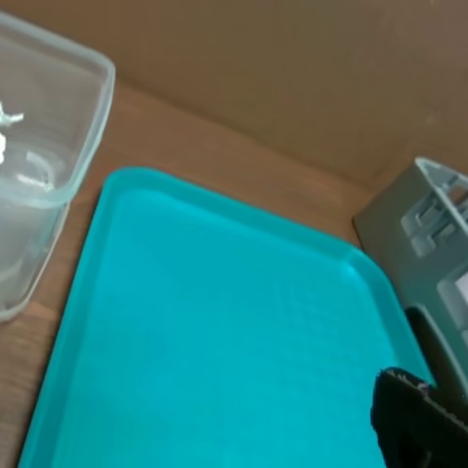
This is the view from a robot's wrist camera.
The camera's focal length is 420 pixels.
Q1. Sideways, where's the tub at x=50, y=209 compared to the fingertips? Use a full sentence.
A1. The TCP must translate sideways to align with the tub at x=50, y=209, by 0.057m left.

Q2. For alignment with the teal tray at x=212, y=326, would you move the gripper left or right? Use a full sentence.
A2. Relative to the end effector, the teal tray at x=212, y=326 falls on the right.

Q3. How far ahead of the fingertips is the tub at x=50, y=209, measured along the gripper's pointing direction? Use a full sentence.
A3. Ignoring sideways offset, the tub at x=50, y=209 is ahead of the fingertips along the gripper's axis by 0.111m.

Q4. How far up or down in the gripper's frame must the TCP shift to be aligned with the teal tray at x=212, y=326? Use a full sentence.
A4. In the tool frame, the vertical correction needed to align with the teal tray at x=212, y=326 is 0.128m down.

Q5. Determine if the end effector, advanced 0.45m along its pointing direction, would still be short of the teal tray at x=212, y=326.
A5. Nope.

